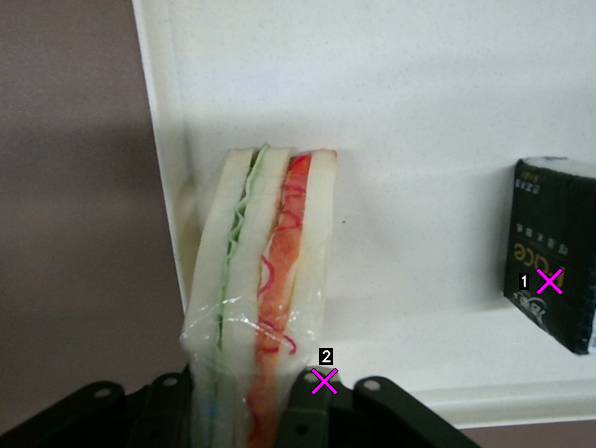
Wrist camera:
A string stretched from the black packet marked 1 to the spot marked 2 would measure 0.108 m.
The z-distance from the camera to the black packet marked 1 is 0.152 m.
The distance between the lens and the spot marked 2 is 0.114 m.
